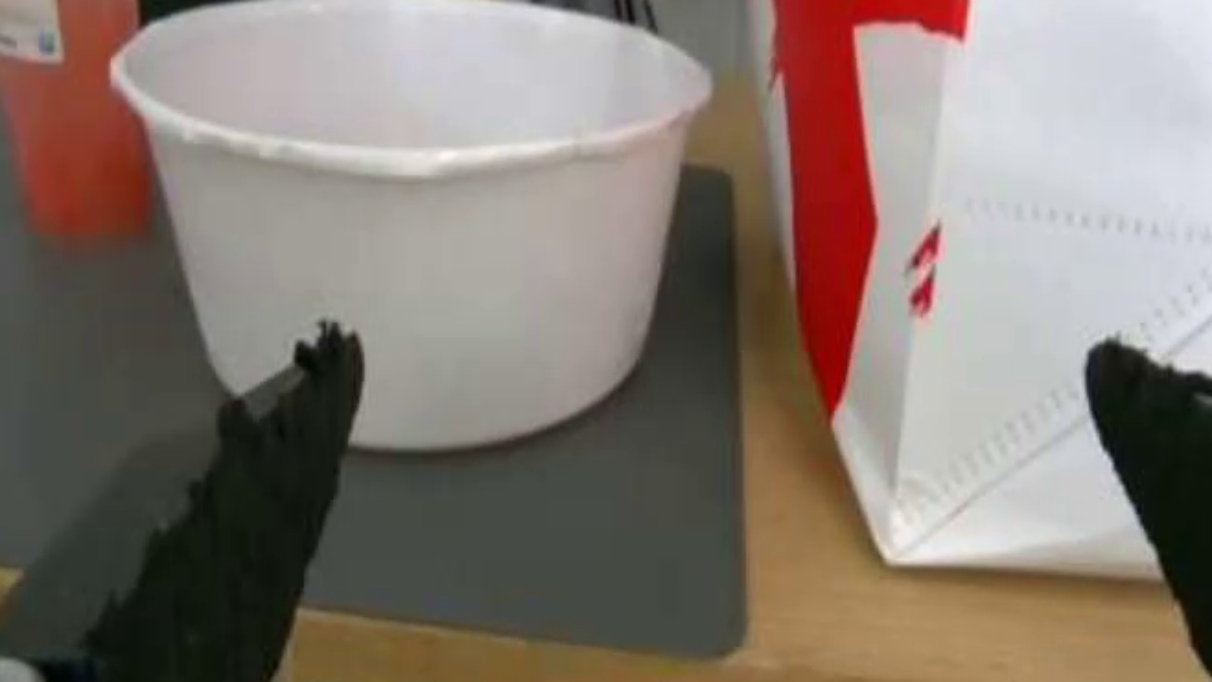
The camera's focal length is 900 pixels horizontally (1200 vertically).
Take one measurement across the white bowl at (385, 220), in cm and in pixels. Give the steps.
Physical size ~ 17.8 cm
Opposite edges: (167, 208), (666, 236)
Apparent size = sqrt((666 - 167)**2 + (236 - 208)**2) = 500 px
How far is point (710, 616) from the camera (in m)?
0.289
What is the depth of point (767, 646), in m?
0.282
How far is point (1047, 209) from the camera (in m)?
0.267
